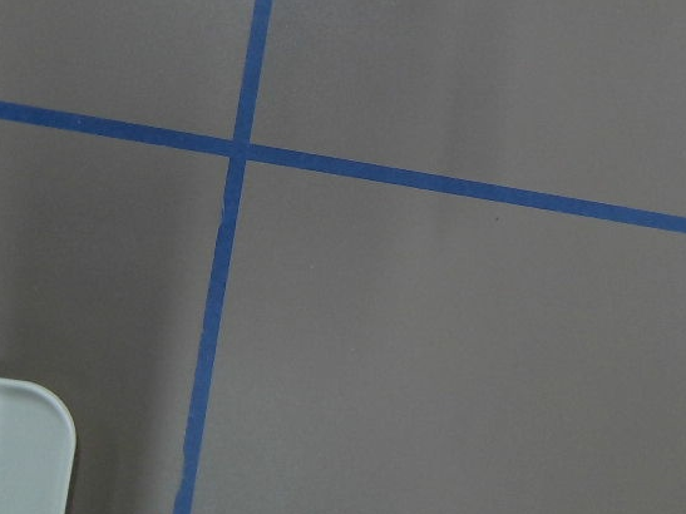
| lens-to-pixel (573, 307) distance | 37.2 cm |
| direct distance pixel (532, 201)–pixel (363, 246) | 11.2 cm |
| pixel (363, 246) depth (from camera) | 35.4 cm |
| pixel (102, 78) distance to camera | 33.3 cm |
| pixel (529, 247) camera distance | 36.7 cm |
